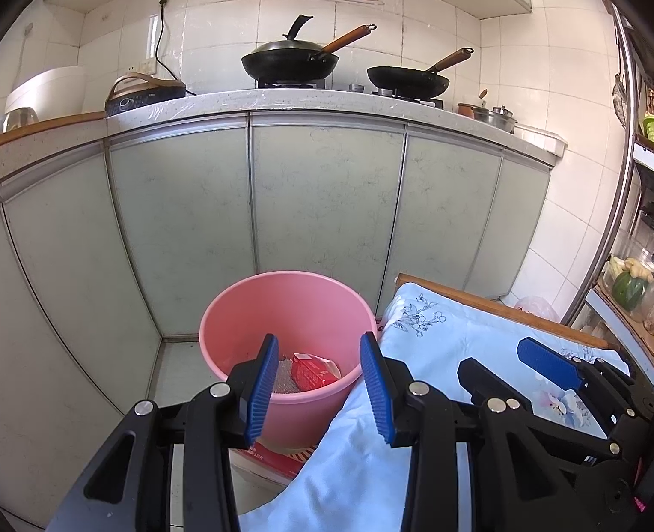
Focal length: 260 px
Give the depth of the red box at (x=272, y=457) relative to the camera. In centimetres, please. Format: JSON Answer: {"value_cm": 35.6}
how about point (x=429, y=278), is it farther than 57 cm from the camera
Format: JSON Answer: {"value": true}
Please report the distance between the lens and point (x=379, y=85). In centimetres, please. Format: JSON Answer: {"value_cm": 78.9}
I want to know how far the red packet at (x=313, y=371) is from the pink bucket at (x=287, y=313). In centimetres, please. Format: JSON Answer: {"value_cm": 12.5}
Find the depth of the pink bucket at (x=287, y=313). In centimetres, please. Format: JSON Answer: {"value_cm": 43.7}
distance camera the red packet at (x=313, y=371)
In centimetres, please. Format: JSON Answer: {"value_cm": 34.1}
